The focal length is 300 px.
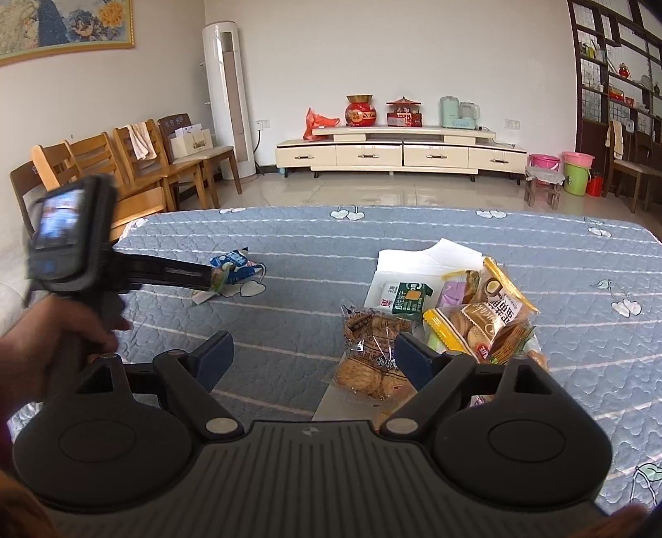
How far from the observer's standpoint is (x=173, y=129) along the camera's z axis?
2076mm

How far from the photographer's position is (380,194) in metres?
2.133

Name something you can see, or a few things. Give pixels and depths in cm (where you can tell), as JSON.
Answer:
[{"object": "low cream cabinet", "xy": [397, 155], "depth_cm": 233.3}, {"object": "white box", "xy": [397, 265], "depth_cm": 41.7}, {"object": "blue pack", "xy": [232, 263], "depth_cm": 45.4}, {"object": "green-and-white carton", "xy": [408, 300]}]

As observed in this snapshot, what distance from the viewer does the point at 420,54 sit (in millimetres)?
2067

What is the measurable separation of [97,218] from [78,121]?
1.963m

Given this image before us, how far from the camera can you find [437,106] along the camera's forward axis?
2.242 metres

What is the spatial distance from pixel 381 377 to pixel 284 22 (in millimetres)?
2980

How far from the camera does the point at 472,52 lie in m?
1.916

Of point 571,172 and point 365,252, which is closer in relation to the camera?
point 365,252

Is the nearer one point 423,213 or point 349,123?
point 423,213

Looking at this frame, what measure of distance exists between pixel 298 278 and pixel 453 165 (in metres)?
2.294

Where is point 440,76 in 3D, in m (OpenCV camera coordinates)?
(1.088, -1.546, 2.108)

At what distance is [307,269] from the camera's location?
1.486ft

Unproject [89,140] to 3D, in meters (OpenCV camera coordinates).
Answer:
(-1.351, -0.739, 1.434)

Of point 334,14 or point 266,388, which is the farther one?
point 334,14

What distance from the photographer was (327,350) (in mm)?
312

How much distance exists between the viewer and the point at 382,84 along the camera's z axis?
2.284 m

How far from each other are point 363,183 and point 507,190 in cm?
117.2
